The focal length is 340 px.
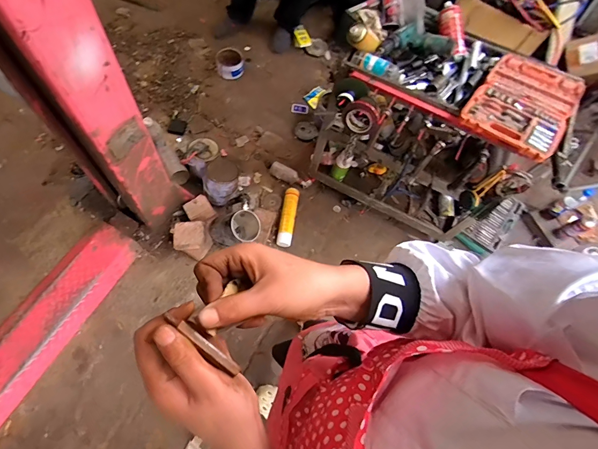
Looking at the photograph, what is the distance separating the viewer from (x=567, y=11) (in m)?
1.696

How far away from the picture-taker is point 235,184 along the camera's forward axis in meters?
1.515

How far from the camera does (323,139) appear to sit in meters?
1.424

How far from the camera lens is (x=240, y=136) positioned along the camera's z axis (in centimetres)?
180.9

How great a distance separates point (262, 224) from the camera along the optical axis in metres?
1.552

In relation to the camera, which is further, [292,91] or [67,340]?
[292,91]

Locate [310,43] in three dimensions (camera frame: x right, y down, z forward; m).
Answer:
(0.060, -1.073, 2.057)

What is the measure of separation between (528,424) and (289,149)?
1.672 metres

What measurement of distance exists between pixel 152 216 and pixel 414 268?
1.277 metres

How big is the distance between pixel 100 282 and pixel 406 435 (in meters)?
1.456

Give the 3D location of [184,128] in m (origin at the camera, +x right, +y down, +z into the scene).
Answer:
(-0.616, -0.513, 1.779)

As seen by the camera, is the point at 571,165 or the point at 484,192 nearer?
the point at 484,192

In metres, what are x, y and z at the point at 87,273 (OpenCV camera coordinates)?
(-0.906, 0.210, 1.388)

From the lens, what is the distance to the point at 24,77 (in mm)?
854

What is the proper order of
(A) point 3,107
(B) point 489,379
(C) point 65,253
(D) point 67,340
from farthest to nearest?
(A) point 3,107, (C) point 65,253, (D) point 67,340, (B) point 489,379

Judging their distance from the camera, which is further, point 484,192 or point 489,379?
point 484,192

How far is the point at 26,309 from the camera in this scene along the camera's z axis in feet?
4.275

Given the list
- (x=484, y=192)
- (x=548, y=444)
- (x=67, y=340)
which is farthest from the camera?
(x=67, y=340)

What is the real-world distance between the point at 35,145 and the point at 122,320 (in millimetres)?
1053

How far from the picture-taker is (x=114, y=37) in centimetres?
193.8

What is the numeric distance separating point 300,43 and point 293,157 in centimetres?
75.9

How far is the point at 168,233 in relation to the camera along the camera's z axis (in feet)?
5.002

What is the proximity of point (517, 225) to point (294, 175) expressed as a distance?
3.522 ft
